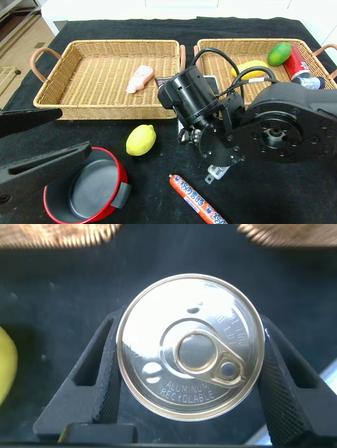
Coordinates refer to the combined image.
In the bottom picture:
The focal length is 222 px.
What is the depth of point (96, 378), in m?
0.10
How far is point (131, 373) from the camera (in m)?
0.10
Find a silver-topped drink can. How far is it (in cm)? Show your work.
Pixel: (188, 345)
Edge pixels: (117, 347), (263, 347)
Size in the image = 263 - 117 = 146 px
True size ≈ 7.0 cm
Depth = focal length · true size / size in the image = 222 · 7.0 / 146 = 10.6 cm
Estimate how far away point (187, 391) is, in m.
0.10
